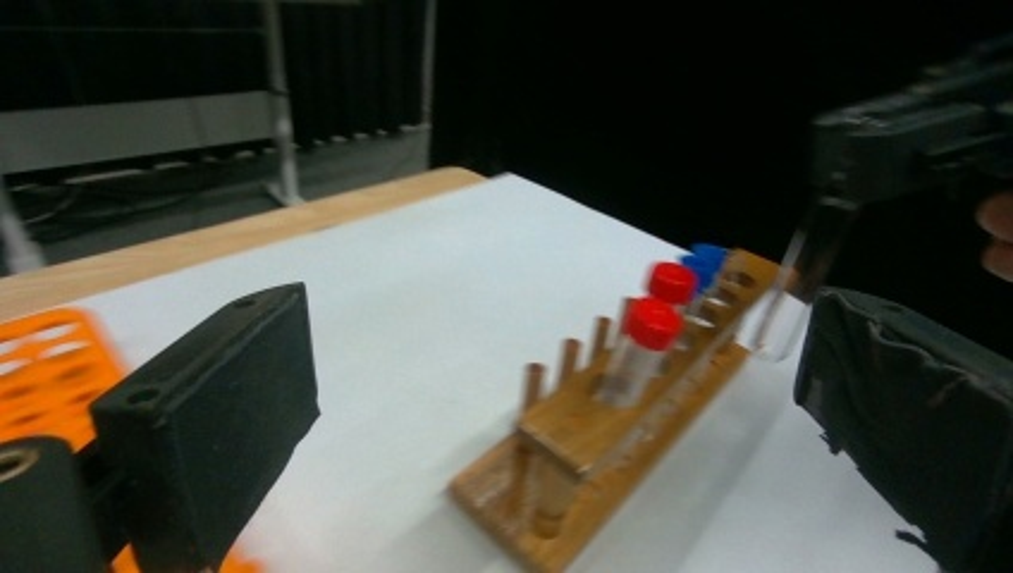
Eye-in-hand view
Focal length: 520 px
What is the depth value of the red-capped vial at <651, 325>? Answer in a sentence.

It's about 19.3 cm away.

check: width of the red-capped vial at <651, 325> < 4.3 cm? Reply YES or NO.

YES

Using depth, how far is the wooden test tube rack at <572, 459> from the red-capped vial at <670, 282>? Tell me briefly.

Close to 8.6 cm.

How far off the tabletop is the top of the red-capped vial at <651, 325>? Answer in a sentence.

Its top is 13.3 cm up.

